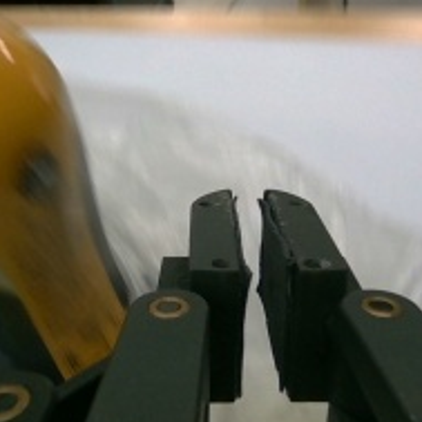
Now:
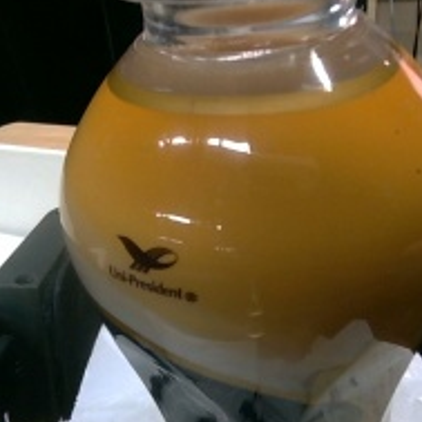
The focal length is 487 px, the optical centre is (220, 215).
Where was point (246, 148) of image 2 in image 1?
out of view
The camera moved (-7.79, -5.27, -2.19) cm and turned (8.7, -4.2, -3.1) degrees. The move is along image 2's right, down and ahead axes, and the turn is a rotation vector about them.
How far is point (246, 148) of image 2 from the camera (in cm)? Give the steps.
Same point in image 1: out of view, so can't triangulate
Estimated depth ≈ 6.0 cm
